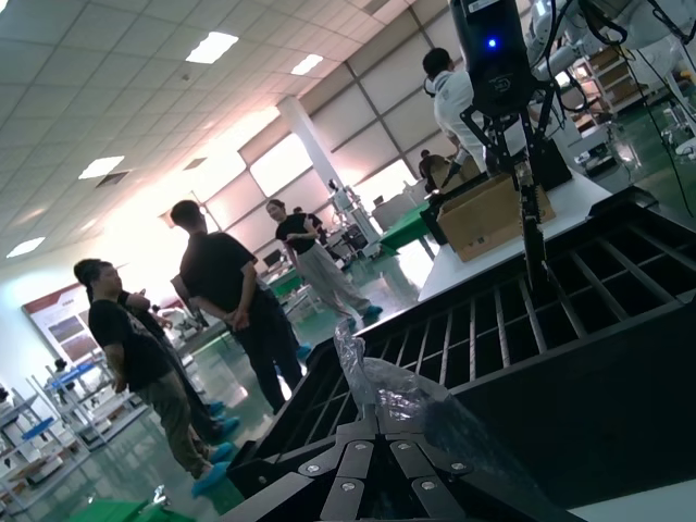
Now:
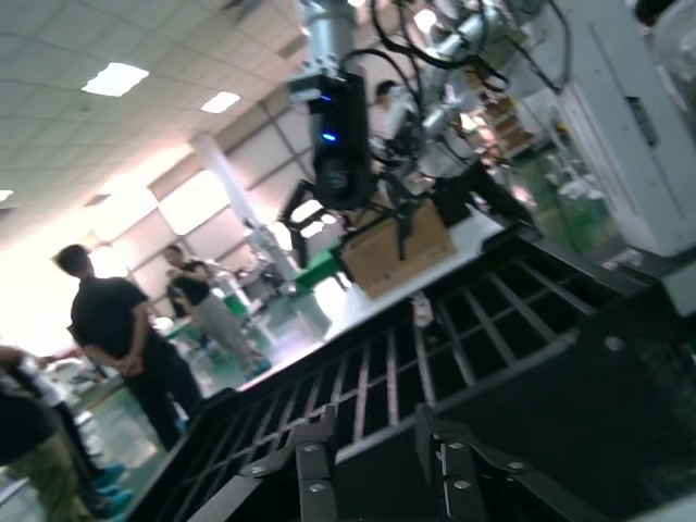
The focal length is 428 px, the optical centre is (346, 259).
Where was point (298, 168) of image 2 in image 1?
[381, 128]
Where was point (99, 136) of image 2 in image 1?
[196, 103]
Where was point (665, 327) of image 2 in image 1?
out of view
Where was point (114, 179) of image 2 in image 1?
[210, 144]
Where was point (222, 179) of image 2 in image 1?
[306, 142]
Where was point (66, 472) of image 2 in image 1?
[182, 403]
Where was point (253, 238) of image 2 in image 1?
[337, 200]
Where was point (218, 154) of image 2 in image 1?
[303, 117]
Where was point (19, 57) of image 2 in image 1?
[131, 32]
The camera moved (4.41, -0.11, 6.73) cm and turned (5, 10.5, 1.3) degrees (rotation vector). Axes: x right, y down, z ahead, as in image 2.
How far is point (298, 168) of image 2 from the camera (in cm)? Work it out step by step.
Match in image 1: (381, 128)
Lens distortion: small
Corrected for the turn = (381, 128) rotated by (-5, -10.5, -1.3) degrees = (300, 168)
Parallax in x = 300 - 298 = 2 px, too small to triangulate
Depth by eye ≈ 706.2 cm
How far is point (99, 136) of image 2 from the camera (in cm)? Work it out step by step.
Match in image 1: (196, 103)
Lens distortion: small
Corrected for the turn = (196, 103) rotated by (-5, -10.5, -1.3) degrees = (103, 137)
Parallax in x = 103 - 99 = 4 px, too small to triangulate
Depth by eye ≈ 533.6 cm
